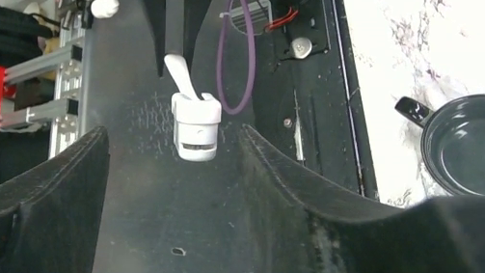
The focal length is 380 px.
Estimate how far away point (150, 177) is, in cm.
60.8
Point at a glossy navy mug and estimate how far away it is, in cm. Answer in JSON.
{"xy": [457, 131], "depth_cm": 37.2}
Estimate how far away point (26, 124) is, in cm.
84.5
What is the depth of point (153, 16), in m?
0.25
